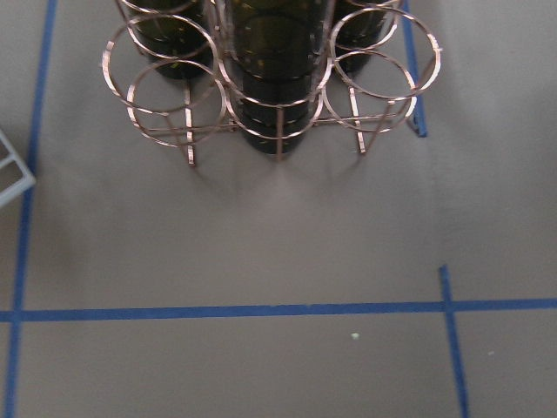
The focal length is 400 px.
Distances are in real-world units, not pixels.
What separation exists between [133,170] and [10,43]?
0.666 feet

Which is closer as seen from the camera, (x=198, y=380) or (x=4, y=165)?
(x=198, y=380)

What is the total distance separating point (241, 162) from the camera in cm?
41.0

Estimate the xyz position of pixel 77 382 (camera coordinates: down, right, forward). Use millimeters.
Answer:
(150, -177, 353)

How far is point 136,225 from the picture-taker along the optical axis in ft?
1.279

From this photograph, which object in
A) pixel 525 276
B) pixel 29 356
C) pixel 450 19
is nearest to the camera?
pixel 29 356

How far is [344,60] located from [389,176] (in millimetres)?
128

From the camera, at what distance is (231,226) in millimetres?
393

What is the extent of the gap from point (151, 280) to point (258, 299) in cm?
10.1

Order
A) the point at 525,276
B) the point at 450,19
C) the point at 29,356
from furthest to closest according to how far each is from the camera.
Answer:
the point at 450,19 > the point at 525,276 > the point at 29,356

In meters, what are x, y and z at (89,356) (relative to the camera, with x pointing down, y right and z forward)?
(0.129, -0.168, 0.359)

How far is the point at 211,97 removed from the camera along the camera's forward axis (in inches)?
16.82

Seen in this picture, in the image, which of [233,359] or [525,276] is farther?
[525,276]

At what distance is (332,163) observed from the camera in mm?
415

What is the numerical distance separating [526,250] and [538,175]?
83 millimetres

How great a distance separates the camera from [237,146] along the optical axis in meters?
0.414

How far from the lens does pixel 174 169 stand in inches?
15.97

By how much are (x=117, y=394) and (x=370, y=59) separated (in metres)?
0.417

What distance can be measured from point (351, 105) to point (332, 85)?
0.031 meters

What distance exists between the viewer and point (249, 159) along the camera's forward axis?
1.350 feet

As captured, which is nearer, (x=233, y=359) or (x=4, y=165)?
(x=233, y=359)

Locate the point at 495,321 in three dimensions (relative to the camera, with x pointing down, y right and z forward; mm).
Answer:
(104, 204, 381)

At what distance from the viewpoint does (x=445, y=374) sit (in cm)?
36.8
